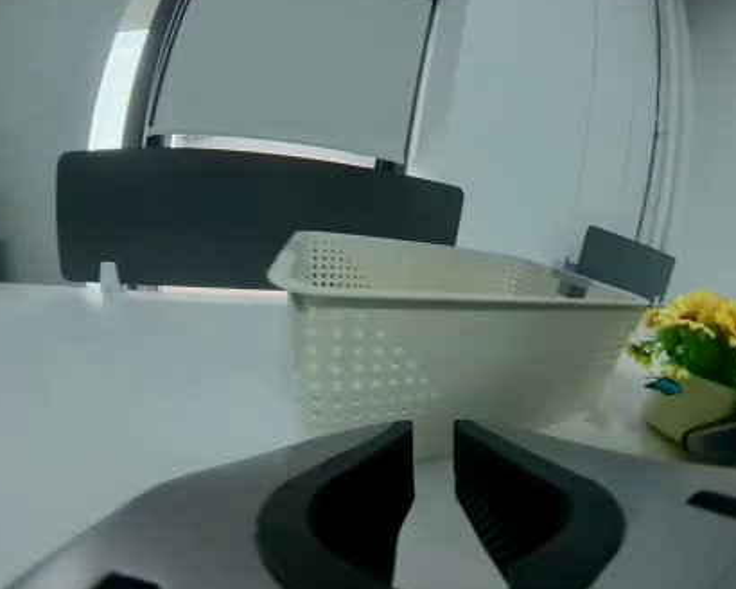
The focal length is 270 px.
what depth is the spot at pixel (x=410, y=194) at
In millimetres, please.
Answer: I'd estimate 478 millimetres.
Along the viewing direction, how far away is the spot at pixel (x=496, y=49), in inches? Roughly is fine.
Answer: The depth is 19 inches.
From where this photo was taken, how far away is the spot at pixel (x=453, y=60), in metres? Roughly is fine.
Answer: It's 0.50 metres away.
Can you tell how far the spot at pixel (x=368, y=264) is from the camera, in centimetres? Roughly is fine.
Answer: The camera is 37 centimetres from the spot at pixel (x=368, y=264).
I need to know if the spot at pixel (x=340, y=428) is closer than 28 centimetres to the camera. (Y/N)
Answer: Y
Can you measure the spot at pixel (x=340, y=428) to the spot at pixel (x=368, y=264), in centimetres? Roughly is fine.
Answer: The distance is about 24 centimetres.
